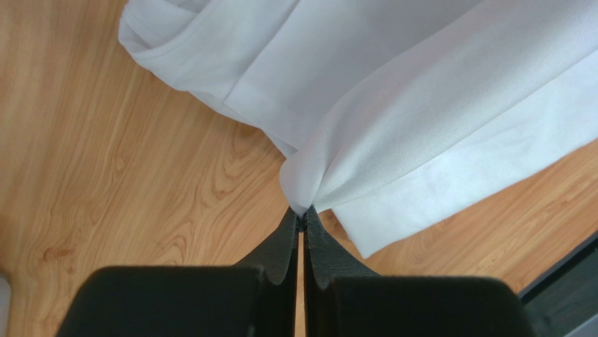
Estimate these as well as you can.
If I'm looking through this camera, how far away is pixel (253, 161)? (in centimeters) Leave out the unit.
22
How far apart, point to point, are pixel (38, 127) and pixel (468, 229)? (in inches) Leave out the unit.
14
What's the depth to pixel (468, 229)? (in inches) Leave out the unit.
12
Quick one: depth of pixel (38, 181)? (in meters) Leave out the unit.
0.21
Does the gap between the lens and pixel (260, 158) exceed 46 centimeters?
no
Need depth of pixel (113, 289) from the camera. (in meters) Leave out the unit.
0.03
